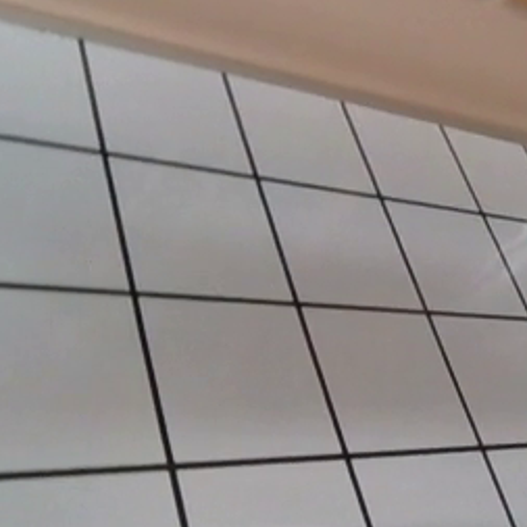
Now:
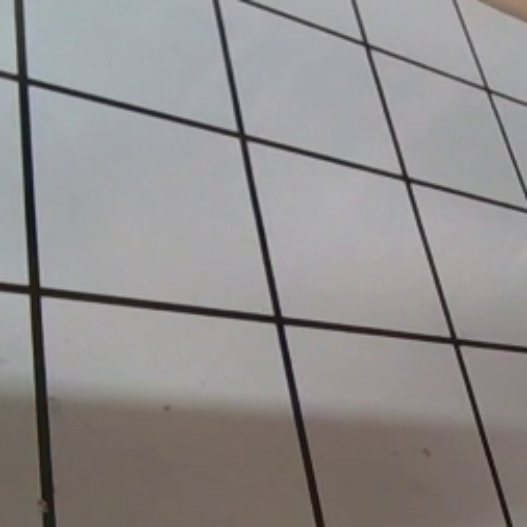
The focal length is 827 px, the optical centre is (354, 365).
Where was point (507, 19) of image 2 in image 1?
[401, 121]
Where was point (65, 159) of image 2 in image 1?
out of view
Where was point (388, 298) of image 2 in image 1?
[279, 426]
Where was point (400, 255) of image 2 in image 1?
[292, 380]
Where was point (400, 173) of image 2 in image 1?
[291, 299]
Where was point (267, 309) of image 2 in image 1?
[160, 457]
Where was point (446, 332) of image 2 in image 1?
[338, 448]
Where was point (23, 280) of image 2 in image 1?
out of view
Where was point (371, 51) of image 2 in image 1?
[262, 182]
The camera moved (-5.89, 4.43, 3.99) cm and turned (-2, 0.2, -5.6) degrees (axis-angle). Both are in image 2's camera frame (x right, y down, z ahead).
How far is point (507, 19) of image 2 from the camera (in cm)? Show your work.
In image 1: (401, 121)
Lens distortion: small
Corrected for the turn = (401, 121) rotated by (2, -0.2, 5.6) degrees = (424, 95)
Disparity in x = 424 - 507 = -83 px
Pixels from centre = 424 - 354 = 70 px
Depth = (focal length * move right - pixels from centre * move ahead) / disparity = (827 * (-5.89) - 70 * 3.99) / (-83) = (-4871.03 - 279.3) / (-83) = -5150.33 / (-83) = 62.1 cm
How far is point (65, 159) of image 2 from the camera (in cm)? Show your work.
In image 1: out of view, so can't triangulate
Depth ~ 32.4 cm
